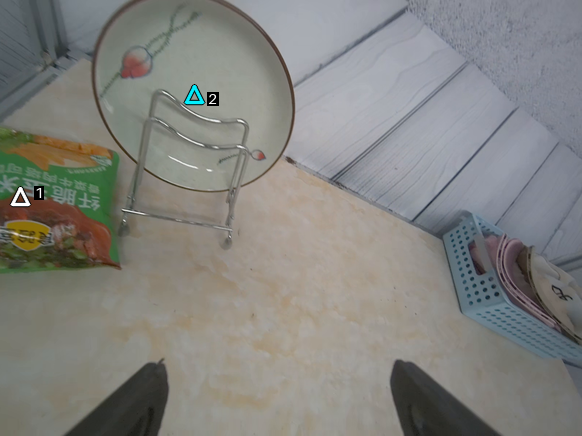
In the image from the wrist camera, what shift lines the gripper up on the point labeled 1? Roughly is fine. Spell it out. Twenty centimetres to the left, then two centimetres up.
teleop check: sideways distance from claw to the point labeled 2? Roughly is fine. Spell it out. Seven centimetres to the left.
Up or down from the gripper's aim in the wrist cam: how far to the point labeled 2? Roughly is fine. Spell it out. Nine centimetres up.
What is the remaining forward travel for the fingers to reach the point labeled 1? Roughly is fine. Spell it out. Twelve centimetres.
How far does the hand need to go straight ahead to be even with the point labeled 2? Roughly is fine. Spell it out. Nineteen centimetres.
